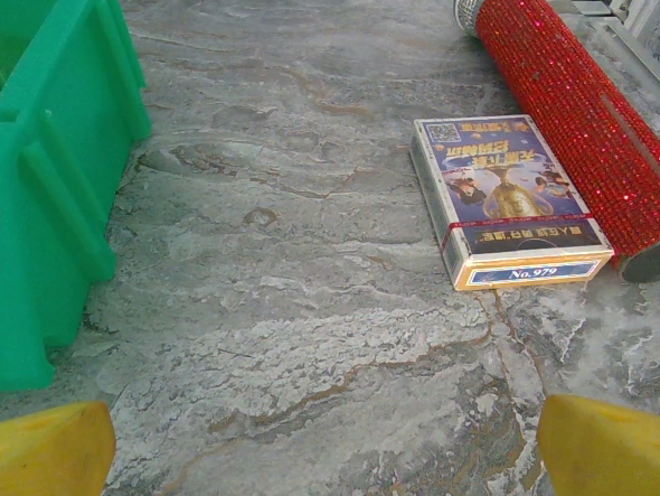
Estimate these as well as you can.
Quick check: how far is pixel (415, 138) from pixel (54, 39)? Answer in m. Approx. 0.153m
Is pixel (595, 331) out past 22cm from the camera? No
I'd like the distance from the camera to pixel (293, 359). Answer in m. Approx. 0.158m
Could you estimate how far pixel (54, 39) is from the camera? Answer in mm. Approx. 144mm
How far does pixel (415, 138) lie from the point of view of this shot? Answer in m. Approx. 0.217m
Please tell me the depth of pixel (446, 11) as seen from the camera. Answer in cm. Approx. 32.8cm
